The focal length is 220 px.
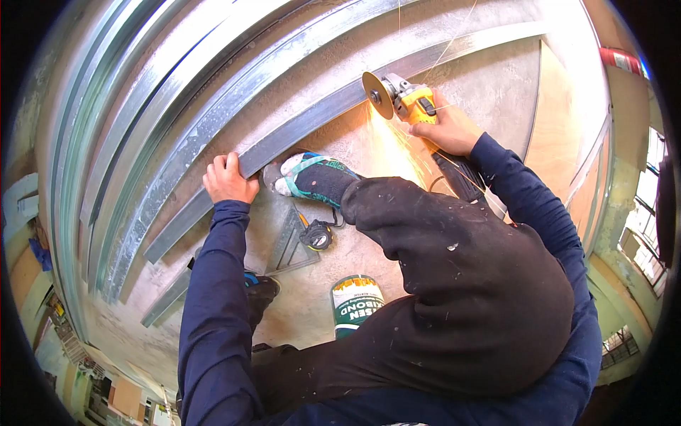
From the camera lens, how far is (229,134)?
423 mm

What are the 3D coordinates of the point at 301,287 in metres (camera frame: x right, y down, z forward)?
(-0.120, 0.240, 0.658)

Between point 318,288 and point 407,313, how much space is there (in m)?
0.491

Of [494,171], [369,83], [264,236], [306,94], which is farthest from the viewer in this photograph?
[264,236]

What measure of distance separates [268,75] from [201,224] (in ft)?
1.337

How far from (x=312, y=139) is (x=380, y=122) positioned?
0.156 metres

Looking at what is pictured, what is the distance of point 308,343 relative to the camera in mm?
827

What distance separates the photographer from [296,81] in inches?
15.51

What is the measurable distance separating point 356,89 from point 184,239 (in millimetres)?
589

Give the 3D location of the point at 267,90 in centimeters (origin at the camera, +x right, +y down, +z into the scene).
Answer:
(-15.1, -25.4, 39.1)

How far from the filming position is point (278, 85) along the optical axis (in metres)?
0.391

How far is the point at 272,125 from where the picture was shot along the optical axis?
1.420 feet

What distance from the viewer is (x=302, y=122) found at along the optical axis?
39.4 cm

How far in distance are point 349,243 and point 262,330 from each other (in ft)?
1.713

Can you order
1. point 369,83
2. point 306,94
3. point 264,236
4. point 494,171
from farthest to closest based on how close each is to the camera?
1. point 264,236
2. point 306,94
3. point 369,83
4. point 494,171

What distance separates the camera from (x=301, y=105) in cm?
42.2

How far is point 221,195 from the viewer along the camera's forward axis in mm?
400

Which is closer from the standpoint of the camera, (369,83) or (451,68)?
(369,83)

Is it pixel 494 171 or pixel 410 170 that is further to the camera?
pixel 410 170

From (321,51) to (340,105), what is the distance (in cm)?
13.8

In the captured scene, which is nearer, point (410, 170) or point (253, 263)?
point (410, 170)

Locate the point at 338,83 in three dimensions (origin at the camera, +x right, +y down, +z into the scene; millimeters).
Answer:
(-2, -273, 409)

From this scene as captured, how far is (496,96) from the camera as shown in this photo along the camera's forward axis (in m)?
0.458
